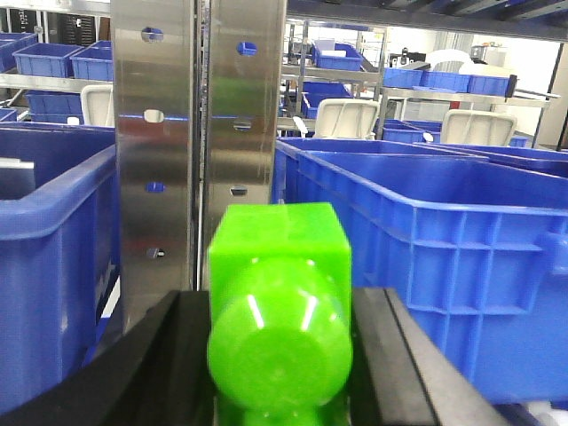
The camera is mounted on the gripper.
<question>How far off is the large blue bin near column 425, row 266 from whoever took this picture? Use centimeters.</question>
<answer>Approx. 30.7 cm</answer>
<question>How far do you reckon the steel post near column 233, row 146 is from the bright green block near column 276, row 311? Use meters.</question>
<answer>Approx. 0.223 m</answer>
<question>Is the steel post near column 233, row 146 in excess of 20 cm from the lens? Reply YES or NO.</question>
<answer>YES</answer>
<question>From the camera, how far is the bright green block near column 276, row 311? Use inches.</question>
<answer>Approx. 3.1 in</answer>
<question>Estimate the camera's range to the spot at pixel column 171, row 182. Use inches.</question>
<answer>Approx. 11.5 in</answer>
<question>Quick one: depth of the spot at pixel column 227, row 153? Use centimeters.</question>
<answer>Approx. 29.6 cm</answer>
